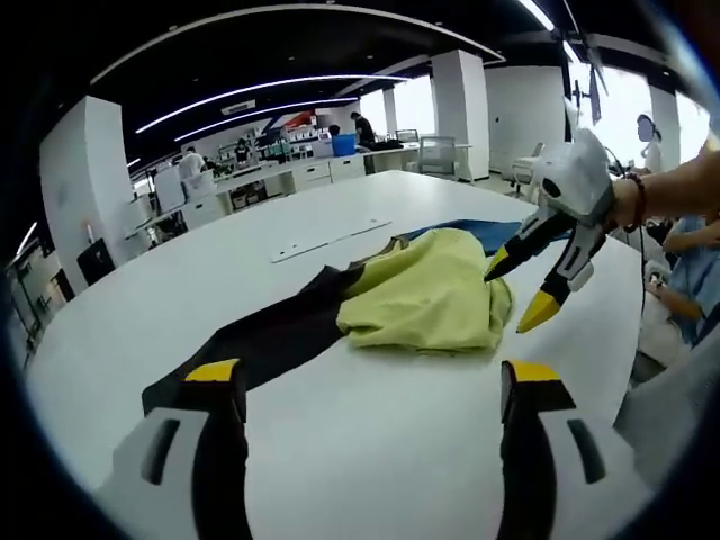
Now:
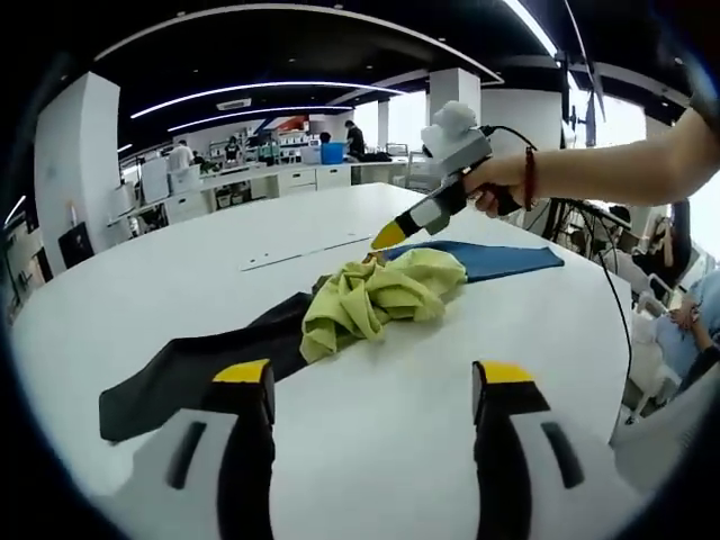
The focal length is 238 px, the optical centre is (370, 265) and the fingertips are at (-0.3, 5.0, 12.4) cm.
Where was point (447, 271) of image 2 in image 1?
[466, 248]
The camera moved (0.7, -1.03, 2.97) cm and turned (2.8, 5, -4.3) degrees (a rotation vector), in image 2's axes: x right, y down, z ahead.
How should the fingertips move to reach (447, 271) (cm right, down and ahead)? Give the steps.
Same point in image 1: (466, 248)
Lens distortion: small
Without the rotation = (466, 248) rotated by (-2.8, -5, 4.3) degrees = (443, 266)
Parallax in y = 266 - 271 = -5 px, too small to triangulate
Estimated depth ~ 33.7 cm
Right of the camera ~ 11.2 cm
Down from the camera ~ 1.0 cm
From the fingertips = (right, down, depth) - fingertips = (11.2, 1.0, 33.7) - (-0.3, 5.0, 12.4) = (11.5, -4.0, 21.3) cm
Between the fingers? no
